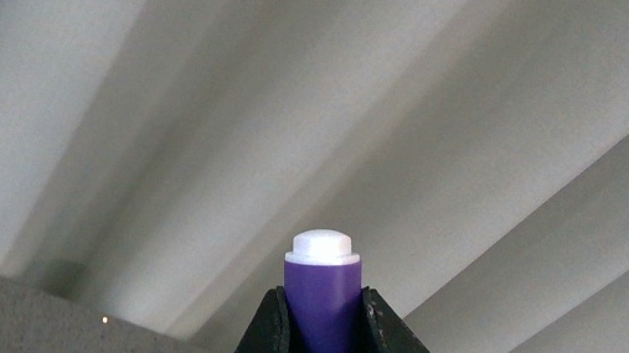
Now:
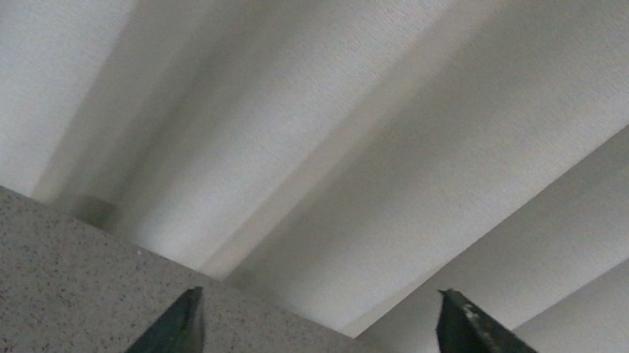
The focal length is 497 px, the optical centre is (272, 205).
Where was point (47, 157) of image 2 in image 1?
[12, 238]
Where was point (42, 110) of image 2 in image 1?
[6, 197]
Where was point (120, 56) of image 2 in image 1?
[79, 147]
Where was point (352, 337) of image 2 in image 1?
out of view
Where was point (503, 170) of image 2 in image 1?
[448, 234]
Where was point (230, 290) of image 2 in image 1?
[195, 350]
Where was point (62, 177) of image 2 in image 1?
[28, 253]
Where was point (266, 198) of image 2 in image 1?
[224, 267]
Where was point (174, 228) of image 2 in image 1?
[139, 295]
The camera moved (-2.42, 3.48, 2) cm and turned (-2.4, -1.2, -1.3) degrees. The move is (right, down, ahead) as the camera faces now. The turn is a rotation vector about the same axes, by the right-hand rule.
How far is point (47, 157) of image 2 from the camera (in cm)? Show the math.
In image 1: (12, 238)
Lens distortion: small
With the camera's turn undone = (12, 238) rotated by (2.4, 1.2, 1.3) degrees = (25, 211)
Parallax in y = 211 − 157 = 54 px
Pixels from centre = 211 − 205 = 6 px
Depth = (focal length × move down − pixels from centre × move ahead) ÷ parallax = (497 × 3.48 − 6 × 2) ÷ 54 = (1729.56 − 12) ÷ 54 = 1717.56 ÷ 54 = 31.8 cm
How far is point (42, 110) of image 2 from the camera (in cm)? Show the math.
In image 1: (6, 197)
Lens distortion: small
With the camera's turn undone = (6, 197) rotated by (2.4, 1.2, 1.3) degrees = (19, 170)
Parallax in y = 170 − 110 = 60 px
Pixels from centre = 170 − 205 = -35 px
Depth = (focal length × move down − pixels from centre × move ahead) ÷ parallax = (497 × 3.48 − (-35) × 2) ÷ 60 = (1729.56 − (-70)) ÷ 60 = 1799.56 ÷ 60 = 30.0 cm
